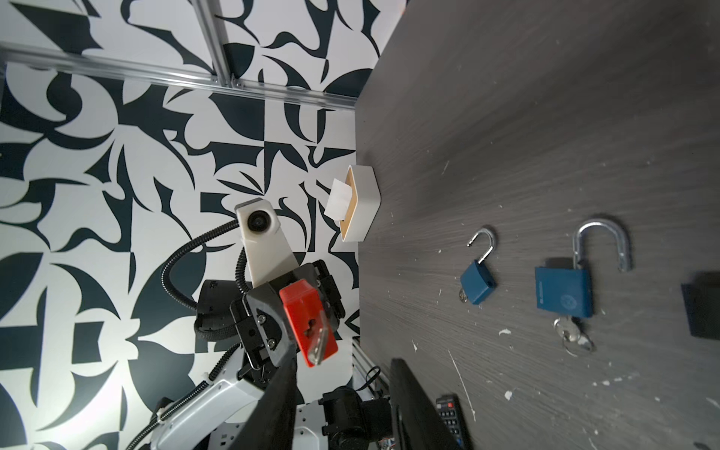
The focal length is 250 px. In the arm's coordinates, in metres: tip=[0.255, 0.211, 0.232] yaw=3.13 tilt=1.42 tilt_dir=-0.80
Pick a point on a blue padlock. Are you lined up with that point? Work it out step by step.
Blue padlock: at (476, 280)
Where the gripper would land if lowered vertically: (716, 351)
Gap right in the picture: about -0.151 m
Gap up in the picture: about 0.054 m
Picture right, in the arm's axes = (cos(yaw), sin(yaw)) = (cos(3.13), sin(3.13)) = (-1.000, 0.012)
Picture up, in the arm's axes = (-sin(yaw), cos(yaw)) = (-0.012, -1.000)
Move = gap right * picture right + gap up * picture up = -0.151 * (-1.000, 0.012) + 0.054 * (-0.012, -1.000) = (0.150, -0.056) m
New position = tip + move = (0.255, 0.211) + (0.150, -0.056) = (0.405, 0.155) m
Distance to move = sqrt(0.150^2 + (-0.056)^2) = 0.160 m
Lined up (within 0.02 m)? 0.160 >= 0.02, so no
